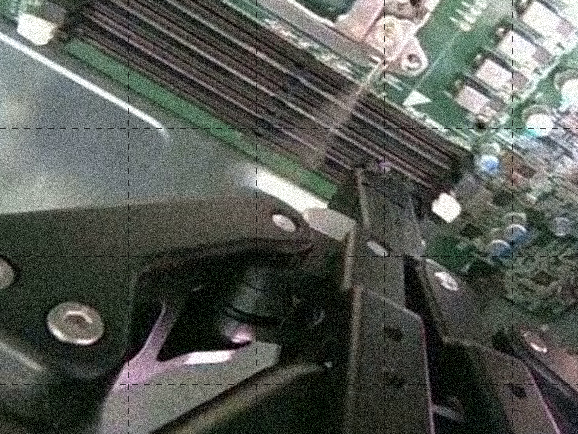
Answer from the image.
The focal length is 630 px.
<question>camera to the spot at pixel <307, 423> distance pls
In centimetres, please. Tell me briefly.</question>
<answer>7.7 centimeters, roughly.</answer>
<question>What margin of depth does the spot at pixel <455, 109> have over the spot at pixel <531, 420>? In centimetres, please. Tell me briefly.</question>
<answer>Depth difference is 12.3 centimeters.</answer>
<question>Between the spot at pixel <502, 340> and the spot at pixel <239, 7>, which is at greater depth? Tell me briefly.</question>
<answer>the spot at pixel <239, 7></answer>
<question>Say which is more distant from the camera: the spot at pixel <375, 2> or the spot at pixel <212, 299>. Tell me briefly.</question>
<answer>It would be the spot at pixel <375, 2>.</answer>
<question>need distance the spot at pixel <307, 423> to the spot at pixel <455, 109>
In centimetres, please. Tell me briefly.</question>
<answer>My estimate is 15.3 centimeters.</answer>
